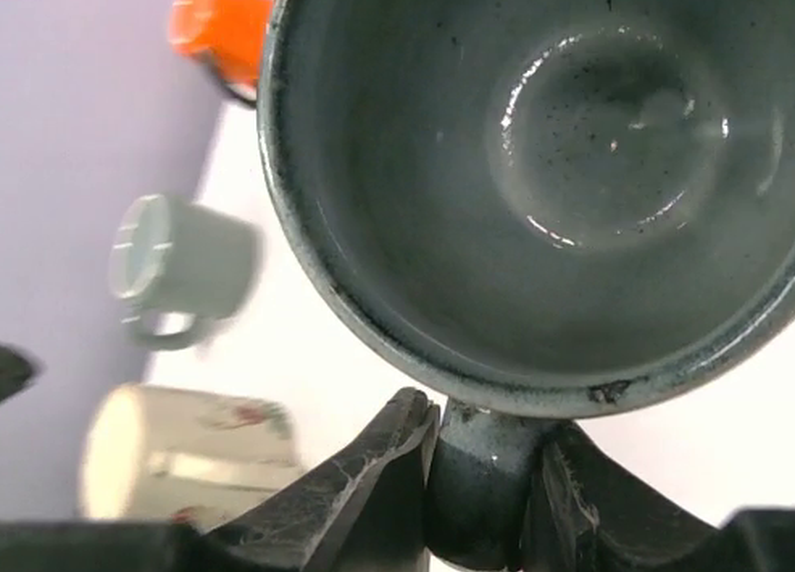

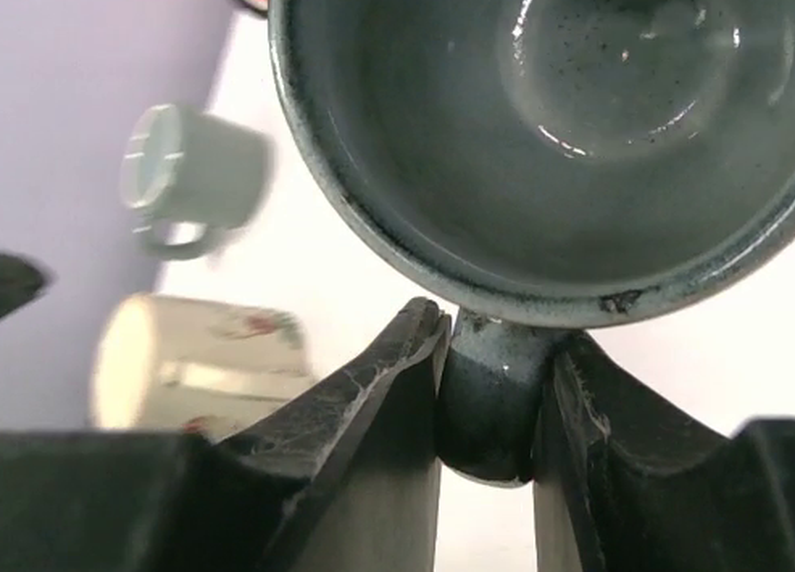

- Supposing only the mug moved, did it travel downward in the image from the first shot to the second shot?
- no
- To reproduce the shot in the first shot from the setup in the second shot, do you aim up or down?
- up
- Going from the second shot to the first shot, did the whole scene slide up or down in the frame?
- down
